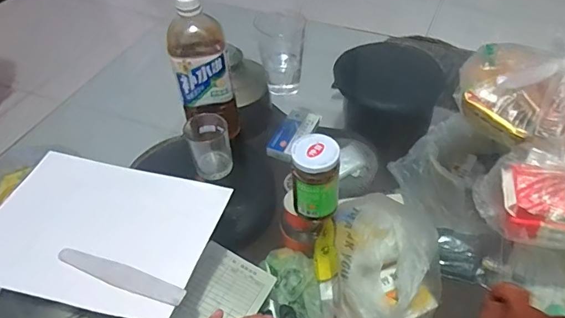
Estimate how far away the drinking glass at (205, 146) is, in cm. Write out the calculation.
Opposite edges: (202, 113), (213, 181)
Real span ≈ 10.1 cm
Span in pixels = √((213 - 202)² + (181 - 113)²) = 69 px
Focal length ≈ 440 px
Distance from the camera = focal length × real span / span in pixels = 440 × 10.1 / 69 = 64.4 cm
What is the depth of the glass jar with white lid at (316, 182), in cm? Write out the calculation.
Opposite edges: (315, 133), (315, 220)
Real span ≈ 11.2 cm
Span in pixels = 220 - 133 = 87 px
Distance from the camera = focal length × real span / span in pixels = 440 × 11.2 / 87 = 56.6 cm
